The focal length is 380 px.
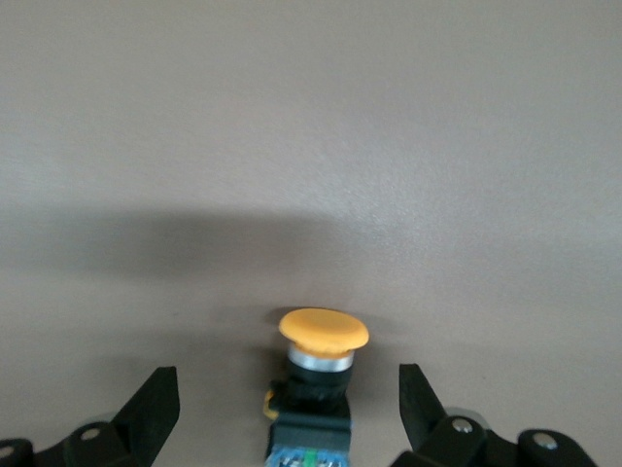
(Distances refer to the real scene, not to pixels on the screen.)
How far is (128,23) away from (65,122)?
2.12 inches

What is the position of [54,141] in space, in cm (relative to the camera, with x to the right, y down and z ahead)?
(-12.0, -4.3, 17.2)

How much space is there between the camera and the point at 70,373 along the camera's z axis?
0.18m

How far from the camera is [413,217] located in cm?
18.4

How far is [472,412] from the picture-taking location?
0.622 ft

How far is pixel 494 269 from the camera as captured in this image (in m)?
0.19

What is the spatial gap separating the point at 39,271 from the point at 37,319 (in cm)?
2.3

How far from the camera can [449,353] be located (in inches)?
7.40

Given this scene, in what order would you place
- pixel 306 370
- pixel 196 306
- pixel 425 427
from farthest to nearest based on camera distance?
pixel 196 306 > pixel 306 370 > pixel 425 427

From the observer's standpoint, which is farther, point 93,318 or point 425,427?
point 93,318

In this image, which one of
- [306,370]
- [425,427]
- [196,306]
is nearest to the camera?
[425,427]

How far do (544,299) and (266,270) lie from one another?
0.462ft

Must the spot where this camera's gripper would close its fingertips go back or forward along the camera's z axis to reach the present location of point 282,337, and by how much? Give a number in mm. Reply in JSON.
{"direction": "forward", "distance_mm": 20}

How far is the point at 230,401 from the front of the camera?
183 millimetres

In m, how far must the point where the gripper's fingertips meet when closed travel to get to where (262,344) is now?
0.02

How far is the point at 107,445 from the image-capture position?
0.10 metres

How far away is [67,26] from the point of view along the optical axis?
170 millimetres

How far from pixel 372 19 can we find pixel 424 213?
0.10 meters

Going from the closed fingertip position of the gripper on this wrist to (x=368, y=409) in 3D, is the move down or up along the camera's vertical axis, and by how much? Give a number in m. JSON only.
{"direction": "down", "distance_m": 0.027}

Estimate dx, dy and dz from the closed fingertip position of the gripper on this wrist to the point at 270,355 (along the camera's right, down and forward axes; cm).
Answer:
(-1.0, -0.1, 2.0)

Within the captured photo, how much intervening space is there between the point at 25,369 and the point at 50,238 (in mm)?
63

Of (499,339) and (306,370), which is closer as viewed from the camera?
(306,370)

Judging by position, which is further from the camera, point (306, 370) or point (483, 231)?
point (483, 231)

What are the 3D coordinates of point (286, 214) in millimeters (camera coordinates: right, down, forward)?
(-13, -10, 180)

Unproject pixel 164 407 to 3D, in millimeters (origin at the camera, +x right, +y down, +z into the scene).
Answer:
(-54, 63, 137)

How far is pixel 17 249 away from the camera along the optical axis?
173 mm
